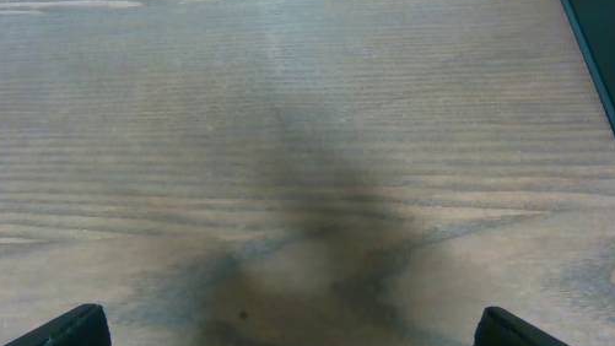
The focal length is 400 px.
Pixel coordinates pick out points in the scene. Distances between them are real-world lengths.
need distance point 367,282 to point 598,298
0.107 m.
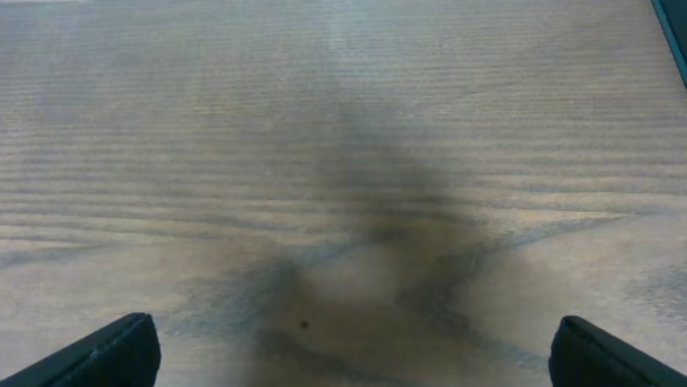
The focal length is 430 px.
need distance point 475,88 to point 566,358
0.179 m.
